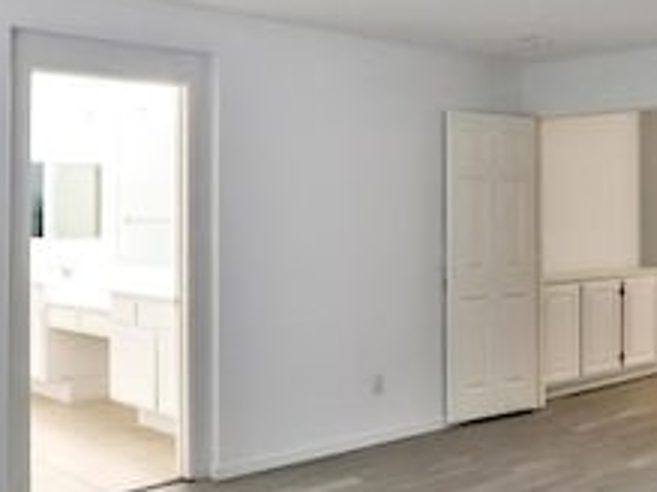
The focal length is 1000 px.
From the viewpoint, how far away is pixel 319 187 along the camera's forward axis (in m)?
5.82

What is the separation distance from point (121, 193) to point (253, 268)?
2684 mm

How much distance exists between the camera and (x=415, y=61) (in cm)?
623

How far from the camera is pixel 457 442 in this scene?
237 inches

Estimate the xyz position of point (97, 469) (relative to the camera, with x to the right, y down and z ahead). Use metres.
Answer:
(-1.17, 1.17, 5.73)

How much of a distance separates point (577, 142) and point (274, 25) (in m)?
3.30

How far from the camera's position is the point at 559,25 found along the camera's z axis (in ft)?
17.5

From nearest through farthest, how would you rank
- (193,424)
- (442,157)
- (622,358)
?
1. (193,424)
2. (442,157)
3. (622,358)

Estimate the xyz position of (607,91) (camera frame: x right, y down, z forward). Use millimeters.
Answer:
(1793, -996, 6223)

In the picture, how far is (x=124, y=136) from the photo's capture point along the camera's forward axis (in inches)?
309

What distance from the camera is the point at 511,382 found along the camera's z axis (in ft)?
22.0

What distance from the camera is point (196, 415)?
541 cm

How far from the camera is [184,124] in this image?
5.35 m

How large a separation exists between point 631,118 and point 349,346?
12.8 feet

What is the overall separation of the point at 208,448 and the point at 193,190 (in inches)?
52.3

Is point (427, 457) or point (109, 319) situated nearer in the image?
point (427, 457)

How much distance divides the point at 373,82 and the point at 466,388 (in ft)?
6.74

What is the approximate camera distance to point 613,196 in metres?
8.28

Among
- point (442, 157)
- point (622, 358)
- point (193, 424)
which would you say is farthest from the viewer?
point (622, 358)

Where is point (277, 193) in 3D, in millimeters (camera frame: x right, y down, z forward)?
(-256, -292, 5648)

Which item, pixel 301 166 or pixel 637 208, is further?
pixel 637 208

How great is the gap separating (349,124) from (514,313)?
70.6 inches

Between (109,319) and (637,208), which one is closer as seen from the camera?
(109,319)
